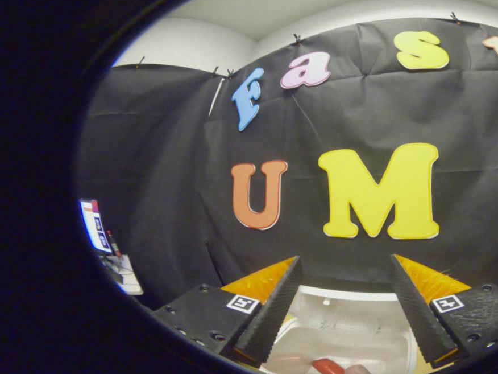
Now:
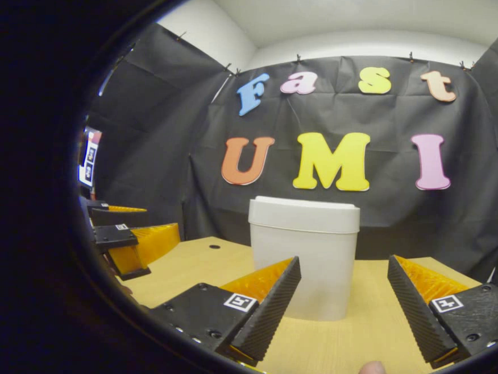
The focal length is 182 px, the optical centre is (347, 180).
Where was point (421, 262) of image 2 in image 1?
hidden
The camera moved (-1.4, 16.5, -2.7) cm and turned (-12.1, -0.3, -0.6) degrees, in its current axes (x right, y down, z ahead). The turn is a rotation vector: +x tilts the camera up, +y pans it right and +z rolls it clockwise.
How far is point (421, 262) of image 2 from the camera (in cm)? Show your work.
Match in image 1: hidden, so can't triangulate
Depth by eye ≈ 48.8 cm
